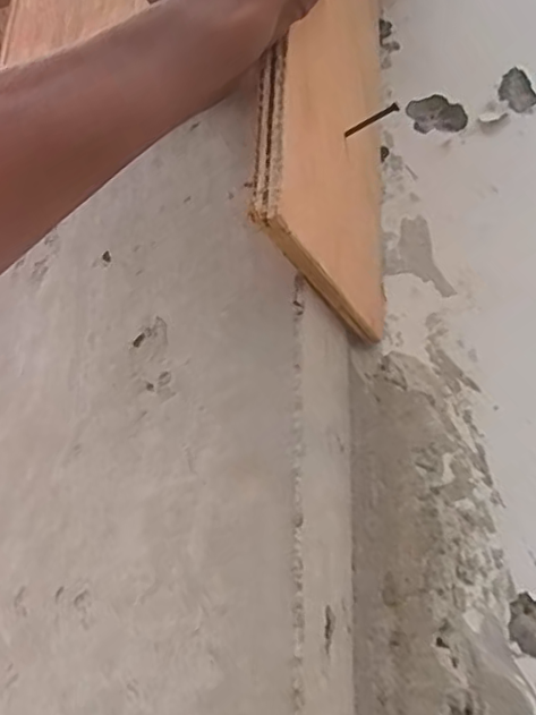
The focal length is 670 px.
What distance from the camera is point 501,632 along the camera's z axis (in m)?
0.368

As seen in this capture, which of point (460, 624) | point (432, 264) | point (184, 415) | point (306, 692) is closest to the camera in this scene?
point (306, 692)

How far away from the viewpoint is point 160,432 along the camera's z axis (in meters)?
0.302

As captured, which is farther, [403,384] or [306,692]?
[403,384]

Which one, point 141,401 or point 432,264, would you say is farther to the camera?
point 432,264

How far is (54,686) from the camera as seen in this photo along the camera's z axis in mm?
290

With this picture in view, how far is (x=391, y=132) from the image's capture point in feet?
1.444

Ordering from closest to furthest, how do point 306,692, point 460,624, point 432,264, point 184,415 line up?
point 306,692
point 184,415
point 460,624
point 432,264

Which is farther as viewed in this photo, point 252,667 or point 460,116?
point 460,116

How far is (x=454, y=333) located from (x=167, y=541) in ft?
0.687

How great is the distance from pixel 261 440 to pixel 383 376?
0.116 metres

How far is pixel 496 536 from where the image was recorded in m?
0.379

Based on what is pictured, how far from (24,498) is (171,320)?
0.108 metres

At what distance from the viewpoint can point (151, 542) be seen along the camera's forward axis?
293 mm

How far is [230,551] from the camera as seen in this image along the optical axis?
28.1 cm

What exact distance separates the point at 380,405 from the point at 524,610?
11.9cm

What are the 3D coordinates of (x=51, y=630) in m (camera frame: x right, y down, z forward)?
(-0.093, 0.115, 0.296)

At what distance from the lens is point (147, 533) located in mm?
294

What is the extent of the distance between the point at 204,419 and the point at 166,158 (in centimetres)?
13.7

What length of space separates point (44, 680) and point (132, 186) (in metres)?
0.229

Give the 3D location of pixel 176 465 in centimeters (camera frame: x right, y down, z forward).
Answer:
(-4.0, 4.6, 29.6)

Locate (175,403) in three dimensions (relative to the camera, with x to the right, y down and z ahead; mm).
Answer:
(-42, 20, 304)

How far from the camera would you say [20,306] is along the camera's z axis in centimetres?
34.2
